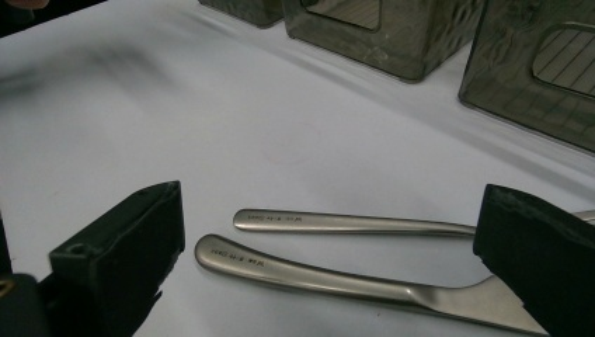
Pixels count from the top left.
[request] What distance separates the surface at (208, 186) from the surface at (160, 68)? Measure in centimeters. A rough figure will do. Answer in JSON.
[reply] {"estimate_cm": 18}
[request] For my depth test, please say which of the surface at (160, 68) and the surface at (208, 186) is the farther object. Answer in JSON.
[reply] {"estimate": "surface at (160, 68)"}
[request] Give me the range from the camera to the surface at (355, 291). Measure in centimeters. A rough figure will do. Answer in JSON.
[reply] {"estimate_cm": 13}
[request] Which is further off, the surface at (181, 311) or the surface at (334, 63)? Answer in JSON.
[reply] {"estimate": "surface at (334, 63)"}
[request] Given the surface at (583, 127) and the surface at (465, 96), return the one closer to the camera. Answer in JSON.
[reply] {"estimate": "surface at (583, 127)"}
